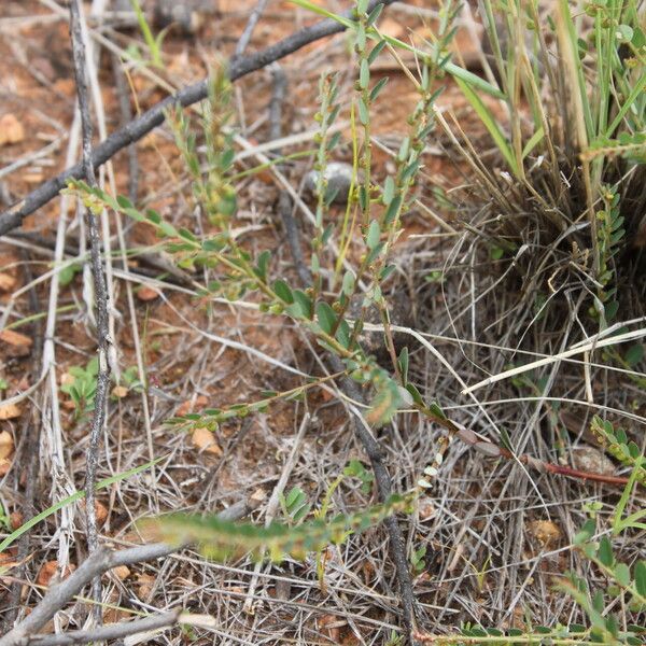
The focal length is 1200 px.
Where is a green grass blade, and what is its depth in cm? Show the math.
Location: (490, 125)
Edges: (461, 79), (519, 176)
Apparent size = √((519 - 461)² + (176 - 79)²) = 113 px
Real size ≈ 5.4 cm
Distance = focal length × real size / apparent size = 1200 × 5.4 / 113 = 57.3 cm
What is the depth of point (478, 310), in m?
0.602
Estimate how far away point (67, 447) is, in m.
0.595
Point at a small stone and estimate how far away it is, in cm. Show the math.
Location: (334, 181)
Edges: (305, 180), (351, 181)
Apparent size = √((351 - 305)² + (181 - 180)²) = 46 px
Real size ≈ 2.6 cm
Distance = focal length × real size / apparent size = 1200 × 2.6 / 46 = 67.8 cm
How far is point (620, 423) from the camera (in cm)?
57.6
